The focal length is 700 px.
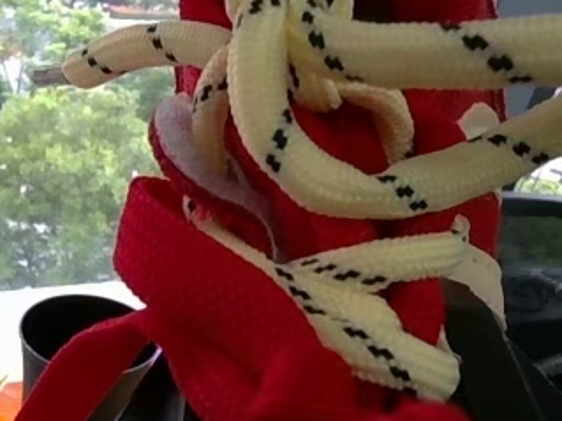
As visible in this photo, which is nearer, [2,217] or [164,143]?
[164,143]

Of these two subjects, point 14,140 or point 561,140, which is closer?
point 561,140

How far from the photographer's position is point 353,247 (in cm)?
6.8

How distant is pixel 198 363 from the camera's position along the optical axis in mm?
63

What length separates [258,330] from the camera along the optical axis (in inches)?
2.44

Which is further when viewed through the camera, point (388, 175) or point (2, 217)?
point (2, 217)

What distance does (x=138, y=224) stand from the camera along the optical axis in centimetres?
7.1

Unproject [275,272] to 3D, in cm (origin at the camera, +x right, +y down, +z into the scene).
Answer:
(-0.1, 0.6, 6.6)

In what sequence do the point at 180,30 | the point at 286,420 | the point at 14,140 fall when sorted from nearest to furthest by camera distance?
the point at 286,420 < the point at 180,30 < the point at 14,140

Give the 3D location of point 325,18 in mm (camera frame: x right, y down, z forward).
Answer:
(4, -18, 68)

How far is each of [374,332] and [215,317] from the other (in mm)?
15

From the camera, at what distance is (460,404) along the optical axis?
0.207 ft

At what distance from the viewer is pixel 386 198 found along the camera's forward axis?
6.9 centimetres

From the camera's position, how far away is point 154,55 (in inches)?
3.16

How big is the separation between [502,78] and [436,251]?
18 mm

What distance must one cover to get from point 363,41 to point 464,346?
0.031 meters

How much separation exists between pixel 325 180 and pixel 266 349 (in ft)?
0.055

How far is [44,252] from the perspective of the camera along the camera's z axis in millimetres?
751

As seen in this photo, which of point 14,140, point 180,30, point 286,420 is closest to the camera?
point 286,420

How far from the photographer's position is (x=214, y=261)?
66mm

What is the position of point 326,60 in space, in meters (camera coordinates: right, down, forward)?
(0.004, -0.014, 0.067)

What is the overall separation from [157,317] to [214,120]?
2.2 cm
